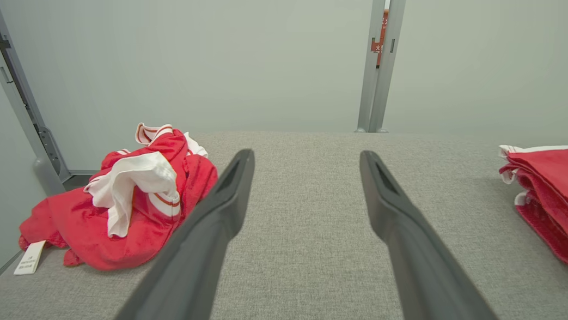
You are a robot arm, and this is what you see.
Query: Say how far the surface at [175, 248] is from the surface at [377, 318].
Result: 19.7 centimeters
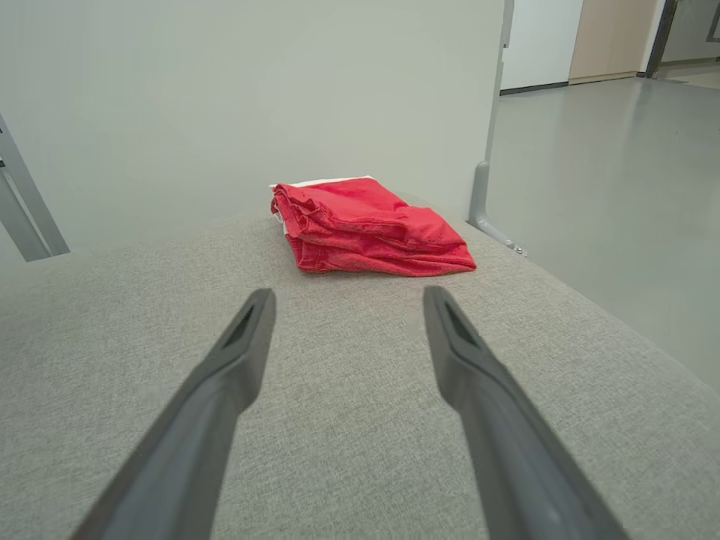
Query: Say how far the surface at [271, 397] is from the surface at [696, 192].
Result: 224.8 centimeters
